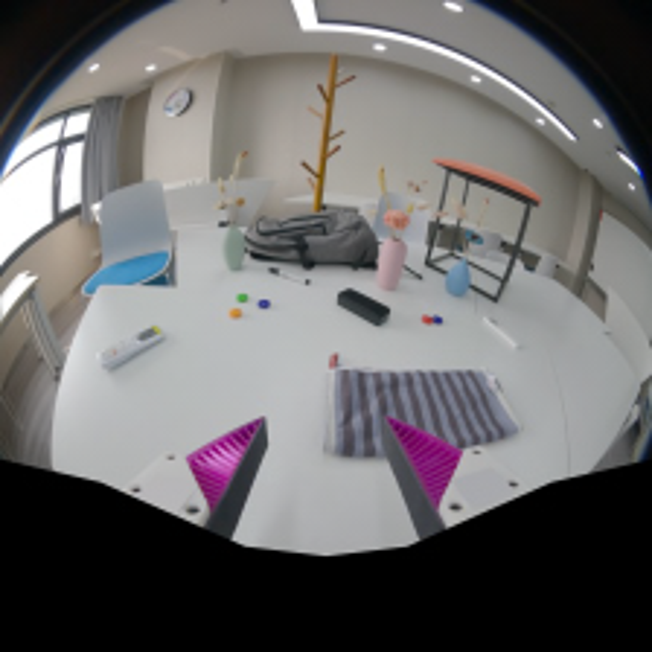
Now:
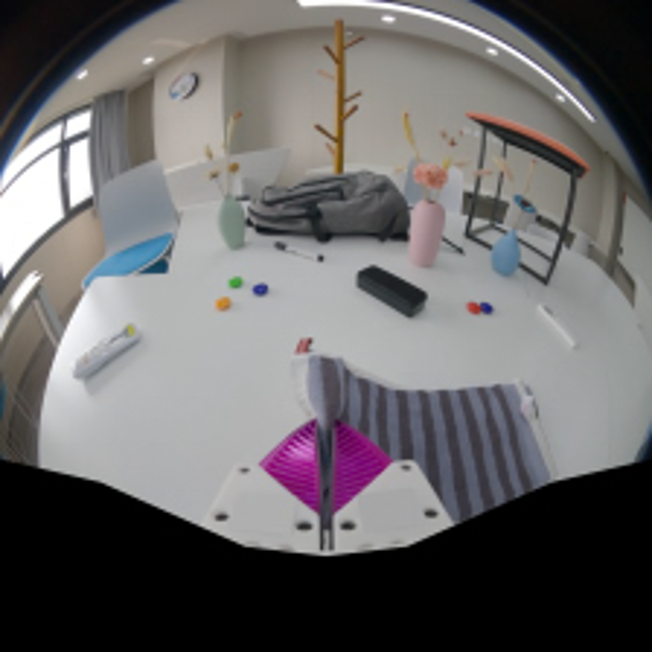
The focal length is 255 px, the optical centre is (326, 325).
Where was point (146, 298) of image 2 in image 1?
[163, 305]
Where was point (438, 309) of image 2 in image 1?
[399, 321]
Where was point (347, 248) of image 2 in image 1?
[328, 275]
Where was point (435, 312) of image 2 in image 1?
[396, 323]
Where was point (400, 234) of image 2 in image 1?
[369, 263]
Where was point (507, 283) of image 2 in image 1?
[458, 301]
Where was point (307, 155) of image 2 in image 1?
[286, 183]
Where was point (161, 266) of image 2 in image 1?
[162, 280]
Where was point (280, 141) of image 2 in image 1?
[263, 167]
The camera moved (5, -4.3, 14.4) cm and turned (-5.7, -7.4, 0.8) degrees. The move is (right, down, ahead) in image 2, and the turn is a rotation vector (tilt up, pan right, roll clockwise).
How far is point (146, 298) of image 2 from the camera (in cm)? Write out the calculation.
Match in image 1: (163, 305)
Lens distortion: too large to triangulate
Depth ≈ 46.2 cm
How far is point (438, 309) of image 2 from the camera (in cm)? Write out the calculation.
Match in image 1: (399, 321)
Lens distortion: too large to triangulate
Depth ≈ 43.9 cm
